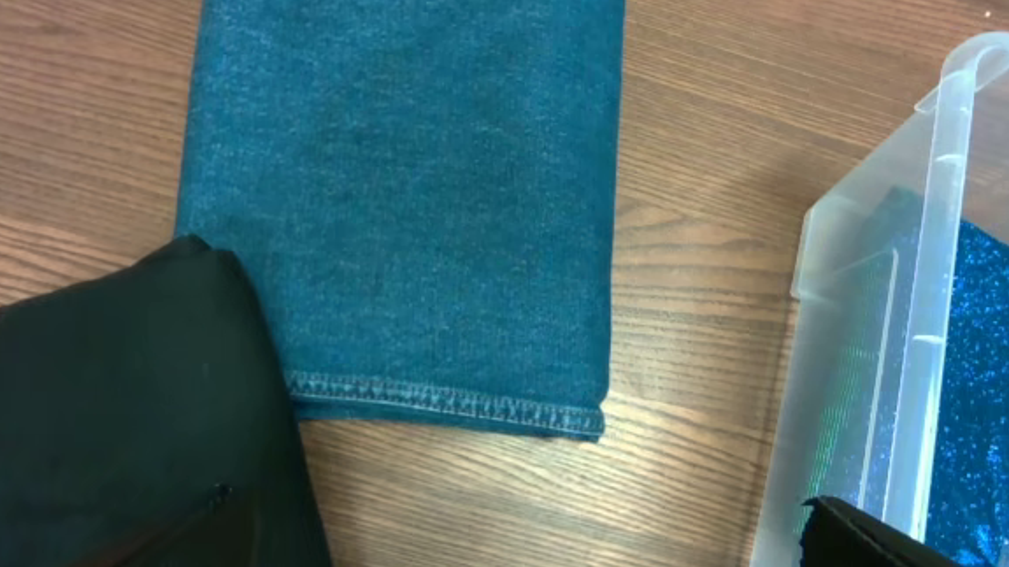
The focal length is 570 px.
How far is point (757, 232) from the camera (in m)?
0.36
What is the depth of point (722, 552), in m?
0.32
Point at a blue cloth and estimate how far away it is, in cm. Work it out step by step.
Position in the image: (402, 136)
Edge pixels: (180, 201), (613, 219)
Size in pixels = √((613 − 180)² + (219 − 201)²) = 433 px
Actual size ≈ 21.8 cm
Depth = focal length × actual size / size in pixels = 570 × 21.8 / 433 = 28.7 cm
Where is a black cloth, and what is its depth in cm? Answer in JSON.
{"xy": [132, 402], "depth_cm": 23.1}
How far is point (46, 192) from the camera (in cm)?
31.2
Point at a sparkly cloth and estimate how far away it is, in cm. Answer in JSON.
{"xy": [1006, 525], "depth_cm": 28.1}
